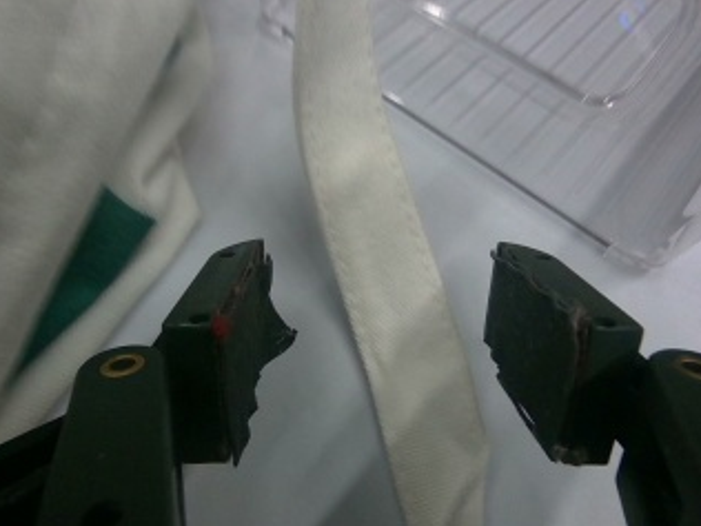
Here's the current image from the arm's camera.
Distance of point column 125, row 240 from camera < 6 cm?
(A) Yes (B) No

B

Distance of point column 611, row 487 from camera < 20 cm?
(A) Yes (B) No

A

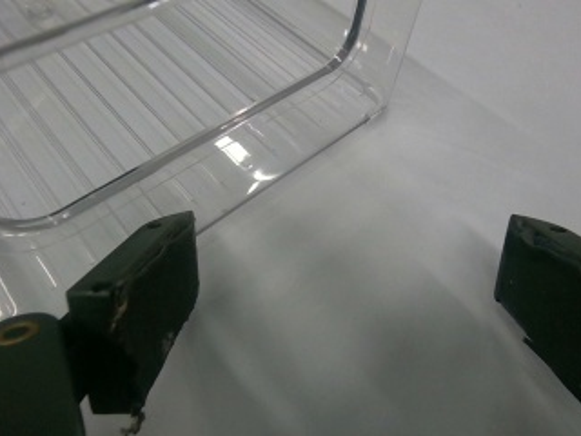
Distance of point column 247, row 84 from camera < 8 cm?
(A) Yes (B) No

B

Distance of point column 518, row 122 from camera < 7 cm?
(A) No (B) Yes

A

